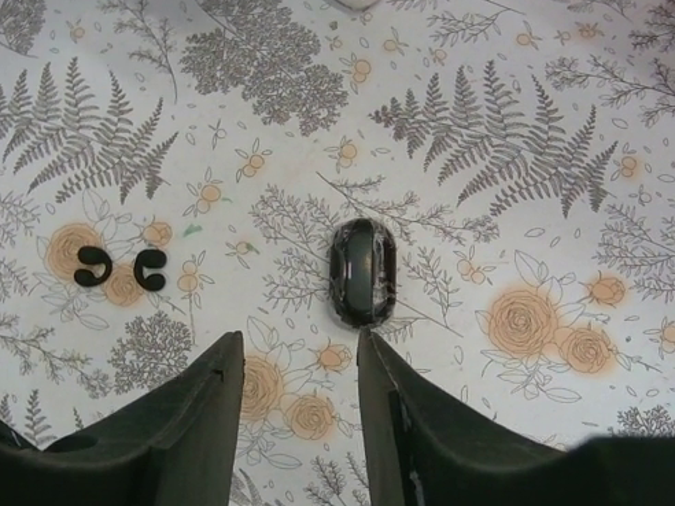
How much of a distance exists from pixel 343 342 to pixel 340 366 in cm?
1.5

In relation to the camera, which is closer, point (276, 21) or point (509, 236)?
point (509, 236)

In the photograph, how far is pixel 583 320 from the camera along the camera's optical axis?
33.5cm

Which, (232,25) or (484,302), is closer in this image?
(484,302)

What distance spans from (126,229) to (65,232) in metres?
0.042

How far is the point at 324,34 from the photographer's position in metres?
0.373

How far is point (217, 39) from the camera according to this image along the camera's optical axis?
37.4 centimetres

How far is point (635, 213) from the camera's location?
0.347 meters

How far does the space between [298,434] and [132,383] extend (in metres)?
0.110

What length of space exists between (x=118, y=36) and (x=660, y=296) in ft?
1.299

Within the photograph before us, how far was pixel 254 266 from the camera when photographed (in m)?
0.343

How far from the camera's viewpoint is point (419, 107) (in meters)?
0.362

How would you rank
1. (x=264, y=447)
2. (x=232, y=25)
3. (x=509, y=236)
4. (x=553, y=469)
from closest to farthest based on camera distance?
1. (x=553, y=469)
2. (x=264, y=447)
3. (x=509, y=236)
4. (x=232, y=25)

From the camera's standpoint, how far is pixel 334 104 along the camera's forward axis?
363mm

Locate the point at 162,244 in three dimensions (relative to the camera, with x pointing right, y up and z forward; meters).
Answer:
(-0.114, 0.005, 0.346)

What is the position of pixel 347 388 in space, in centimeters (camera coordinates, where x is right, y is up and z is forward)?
(0.6, -8.3, 32.8)

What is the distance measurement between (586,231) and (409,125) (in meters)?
0.130

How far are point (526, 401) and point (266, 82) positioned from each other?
0.263 meters

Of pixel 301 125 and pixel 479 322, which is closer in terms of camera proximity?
pixel 479 322

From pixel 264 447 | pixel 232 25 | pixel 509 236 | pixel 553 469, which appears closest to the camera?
pixel 553 469

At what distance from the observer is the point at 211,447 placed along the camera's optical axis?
0.097 meters

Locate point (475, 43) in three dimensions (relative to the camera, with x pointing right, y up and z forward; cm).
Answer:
(9.2, 14.0, 37.0)

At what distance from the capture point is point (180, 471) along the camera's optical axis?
7.4cm
